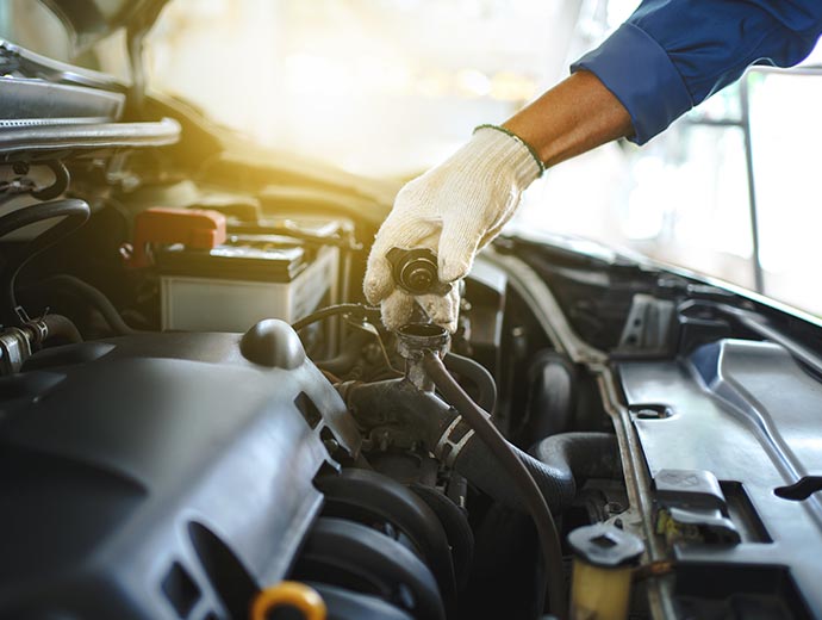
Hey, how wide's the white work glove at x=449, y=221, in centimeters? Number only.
9.8

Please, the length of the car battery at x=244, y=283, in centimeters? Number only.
19.7

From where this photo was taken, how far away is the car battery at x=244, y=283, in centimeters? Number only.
124.3

